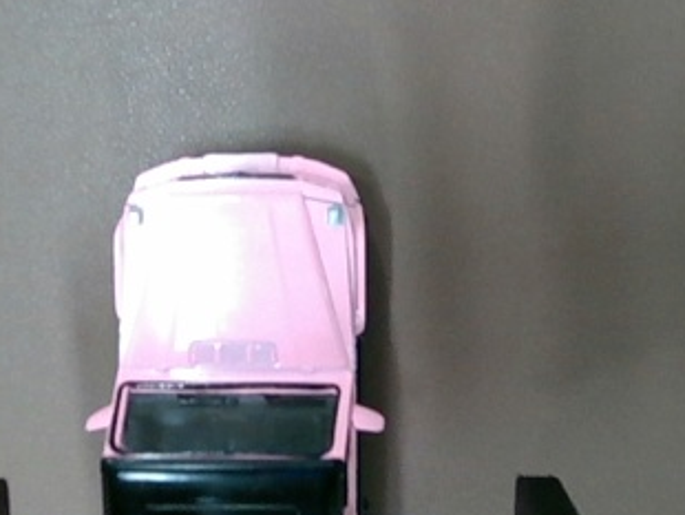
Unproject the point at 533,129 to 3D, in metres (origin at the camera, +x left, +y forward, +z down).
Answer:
(-0.041, 0.183, -0.028)

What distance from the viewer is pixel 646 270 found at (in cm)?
18.8

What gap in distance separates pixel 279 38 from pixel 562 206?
0.07 meters

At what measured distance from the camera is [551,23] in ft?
0.58

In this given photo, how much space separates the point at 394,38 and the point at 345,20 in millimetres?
11

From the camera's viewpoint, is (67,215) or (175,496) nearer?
(175,496)

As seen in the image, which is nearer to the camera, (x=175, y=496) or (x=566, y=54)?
(x=175, y=496)

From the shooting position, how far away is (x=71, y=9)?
17.9 cm

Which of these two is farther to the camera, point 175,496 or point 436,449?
point 436,449

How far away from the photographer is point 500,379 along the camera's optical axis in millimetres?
193

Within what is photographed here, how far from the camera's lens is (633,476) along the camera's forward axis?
196 mm

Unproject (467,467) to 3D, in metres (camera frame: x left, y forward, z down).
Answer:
(-0.028, 0.197, 0.046)

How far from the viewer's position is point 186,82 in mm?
182

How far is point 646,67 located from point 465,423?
0.284ft

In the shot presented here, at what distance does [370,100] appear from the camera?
0.18 meters

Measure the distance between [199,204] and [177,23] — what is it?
43 mm

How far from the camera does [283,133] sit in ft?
0.60

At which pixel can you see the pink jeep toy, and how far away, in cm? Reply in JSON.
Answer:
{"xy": [239, 361], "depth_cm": 16.7}
